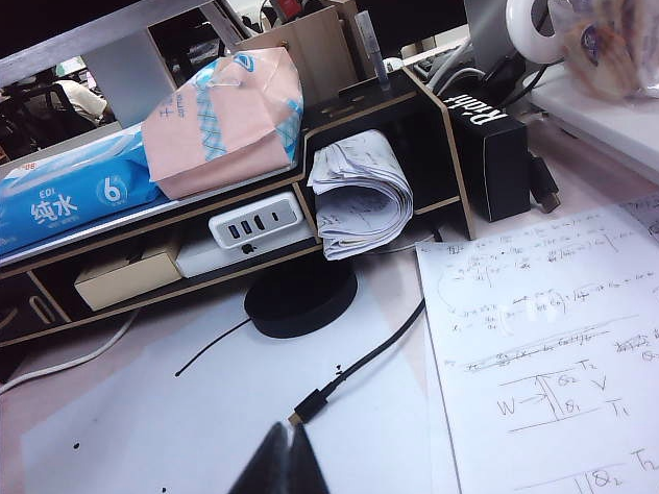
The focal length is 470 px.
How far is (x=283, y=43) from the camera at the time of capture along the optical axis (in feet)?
1.746

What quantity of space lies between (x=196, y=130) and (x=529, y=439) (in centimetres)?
30.4

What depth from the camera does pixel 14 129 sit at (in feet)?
12.120

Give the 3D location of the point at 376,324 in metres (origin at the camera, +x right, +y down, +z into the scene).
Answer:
(0.036, 0.059, 0.358)

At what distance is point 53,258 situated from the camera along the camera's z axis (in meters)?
0.402

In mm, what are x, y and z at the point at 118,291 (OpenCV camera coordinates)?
(-190, 40, 432)

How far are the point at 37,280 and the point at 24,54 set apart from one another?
0.189 metres

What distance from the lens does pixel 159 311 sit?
1.617 feet

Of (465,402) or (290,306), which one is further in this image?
(290,306)

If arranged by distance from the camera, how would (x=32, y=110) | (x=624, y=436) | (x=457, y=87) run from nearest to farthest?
1. (x=624, y=436)
2. (x=457, y=87)
3. (x=32, y=110)

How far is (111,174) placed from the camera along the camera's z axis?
38.8cm

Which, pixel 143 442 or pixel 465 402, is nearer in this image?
pixel 465 402

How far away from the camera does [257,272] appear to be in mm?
490

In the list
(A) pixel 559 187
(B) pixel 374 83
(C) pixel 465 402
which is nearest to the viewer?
(C) pixel 465 402

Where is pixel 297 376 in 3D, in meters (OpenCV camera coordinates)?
(-0.023, 0.093, 0.339)

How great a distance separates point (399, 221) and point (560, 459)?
190 millimetres

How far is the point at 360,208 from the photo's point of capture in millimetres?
393

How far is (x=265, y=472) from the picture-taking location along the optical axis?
80 millimetres

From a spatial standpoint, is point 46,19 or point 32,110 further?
point 32,110

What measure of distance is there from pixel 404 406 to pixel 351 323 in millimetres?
96

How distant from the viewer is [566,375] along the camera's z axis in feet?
0.867

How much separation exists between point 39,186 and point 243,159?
0.180 m

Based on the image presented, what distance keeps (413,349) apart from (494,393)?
0.065 meters
